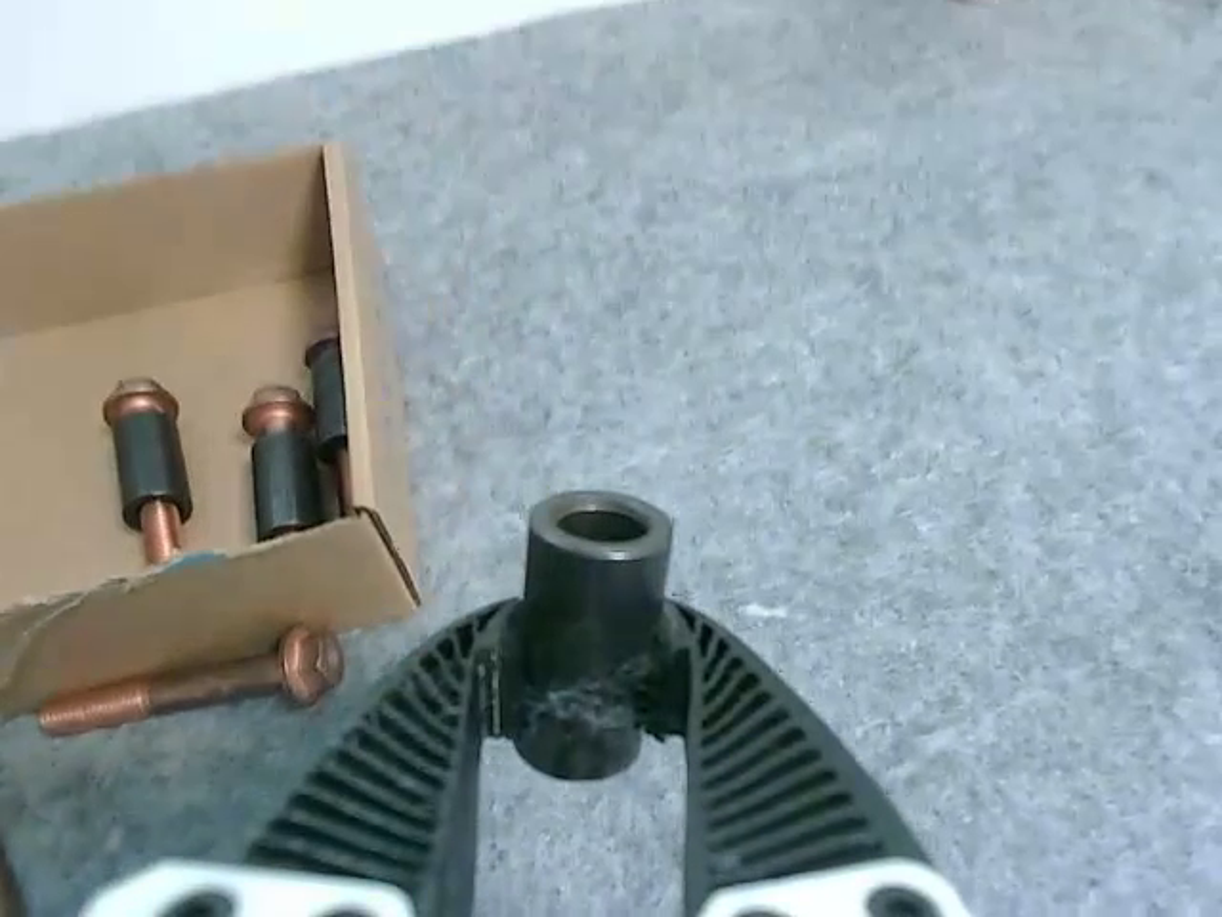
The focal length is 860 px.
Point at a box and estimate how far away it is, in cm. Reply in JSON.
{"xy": [197, 281], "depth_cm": 31.6}
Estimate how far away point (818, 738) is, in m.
0.094
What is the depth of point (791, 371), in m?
0.285
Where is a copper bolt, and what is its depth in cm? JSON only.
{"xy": [302, 669], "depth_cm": 21.4}
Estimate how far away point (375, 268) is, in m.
0.297
